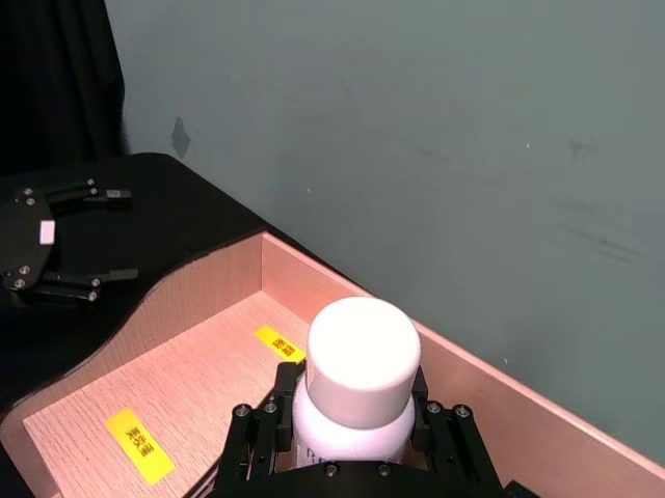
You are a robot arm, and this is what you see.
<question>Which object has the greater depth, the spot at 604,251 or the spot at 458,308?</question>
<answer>The spot at 458,308</answer>
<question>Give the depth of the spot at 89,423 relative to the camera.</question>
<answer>22.5 cm</answer>
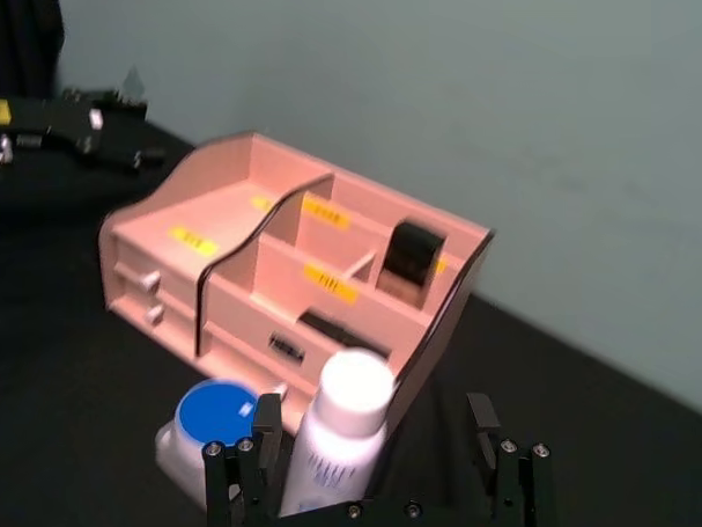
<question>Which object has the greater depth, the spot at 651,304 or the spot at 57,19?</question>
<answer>The spot at 57,19</answer>
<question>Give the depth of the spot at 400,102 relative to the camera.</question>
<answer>56.1 cm</answer>
